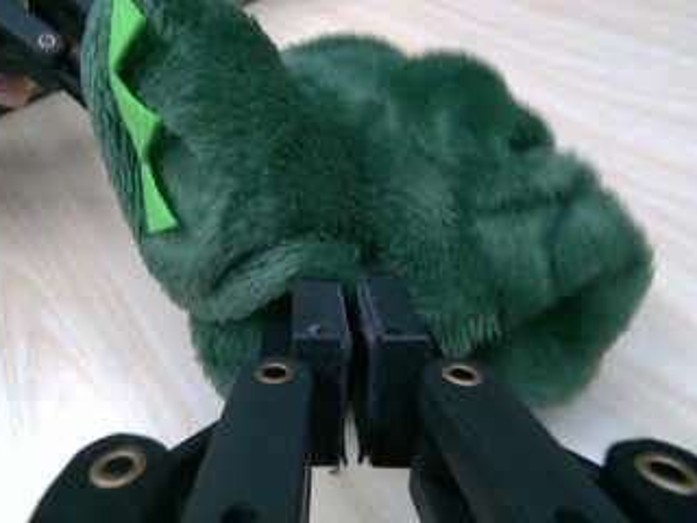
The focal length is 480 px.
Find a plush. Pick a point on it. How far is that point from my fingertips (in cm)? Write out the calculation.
Where the fingertips would meet: at (330, 289), depth ≈ 11.2 cm
Plush: at (336, 155), depth ≈ 10.3 cm
Ahead = object depth - fingertip depth = 10.3 - 11.2 = -0.9 cm
Right of the fingertips ≈ 0.1 cm
Down from the fingertips ≈ -2.9 cm
Straight-line distance = √(ahead² + right² + down²) = √((-0.9)² + 0.1² + (-2.9)²) = 3.0 cm
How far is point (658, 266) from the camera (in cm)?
16.8
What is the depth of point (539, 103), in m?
0.234
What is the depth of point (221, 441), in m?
0.056
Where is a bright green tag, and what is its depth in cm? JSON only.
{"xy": [142, 118], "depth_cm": 12.1}
